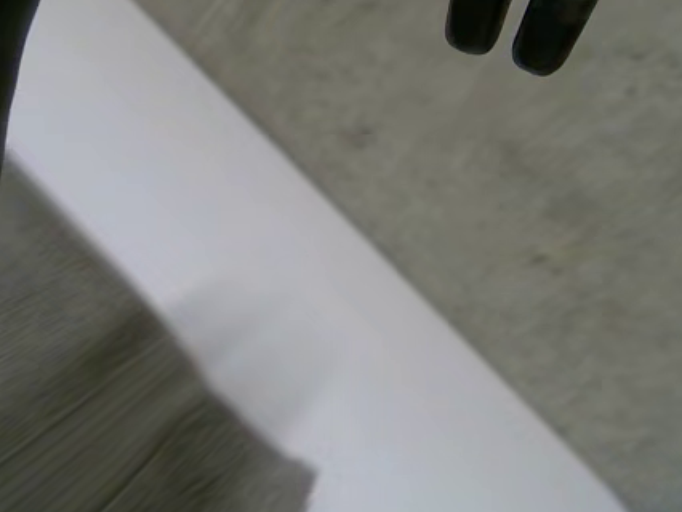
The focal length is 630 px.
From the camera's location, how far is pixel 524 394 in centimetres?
63.1

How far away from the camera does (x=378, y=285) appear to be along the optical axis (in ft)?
1.958

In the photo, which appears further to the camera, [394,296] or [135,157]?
[394,296]

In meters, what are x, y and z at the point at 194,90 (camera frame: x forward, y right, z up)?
(0.614, -0.147, 0.167)

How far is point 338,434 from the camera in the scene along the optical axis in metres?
0.441

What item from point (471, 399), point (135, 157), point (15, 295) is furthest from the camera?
point (471, 399)

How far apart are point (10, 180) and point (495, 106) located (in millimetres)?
407

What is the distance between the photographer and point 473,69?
0.570 metres

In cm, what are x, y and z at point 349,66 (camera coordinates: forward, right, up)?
(60.6, 0.8, 18.5)

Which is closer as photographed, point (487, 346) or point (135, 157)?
point (135, 157)

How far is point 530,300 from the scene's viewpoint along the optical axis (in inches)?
23.89

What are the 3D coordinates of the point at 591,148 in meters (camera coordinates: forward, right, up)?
(0.555, 0.215, 0.094)

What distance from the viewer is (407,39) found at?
0.581 metres

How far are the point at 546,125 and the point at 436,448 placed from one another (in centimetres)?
29.0

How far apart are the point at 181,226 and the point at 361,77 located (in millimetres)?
248

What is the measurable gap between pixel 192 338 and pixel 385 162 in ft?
0.960

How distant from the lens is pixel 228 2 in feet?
2.067

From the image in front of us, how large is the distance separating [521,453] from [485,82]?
0.328 metres

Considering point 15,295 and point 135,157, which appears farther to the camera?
point 135,157

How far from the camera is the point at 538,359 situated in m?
0.619

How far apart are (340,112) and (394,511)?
0.365m

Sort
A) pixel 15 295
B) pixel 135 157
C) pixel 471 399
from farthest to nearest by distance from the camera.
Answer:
pixel 471 399 > pixel 135 157 > pixel 15 295

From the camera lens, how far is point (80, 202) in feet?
1.329
